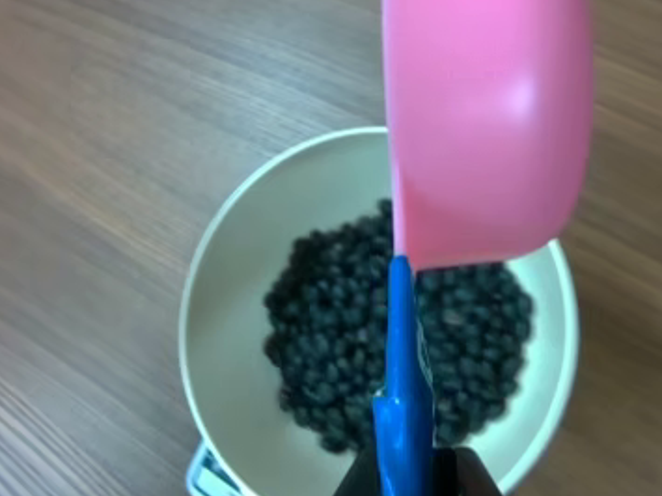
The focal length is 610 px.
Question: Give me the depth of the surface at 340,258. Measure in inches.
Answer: 12.0 inches.

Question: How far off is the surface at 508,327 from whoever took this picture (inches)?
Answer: 10.7 inches.

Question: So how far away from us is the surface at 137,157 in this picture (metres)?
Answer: 0.434 metres.

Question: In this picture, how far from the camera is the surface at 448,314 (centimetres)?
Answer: 28.1 centimetres.

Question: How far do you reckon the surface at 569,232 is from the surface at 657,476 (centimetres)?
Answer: 13.4 centimetres.

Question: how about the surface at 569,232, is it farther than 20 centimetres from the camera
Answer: Yes.

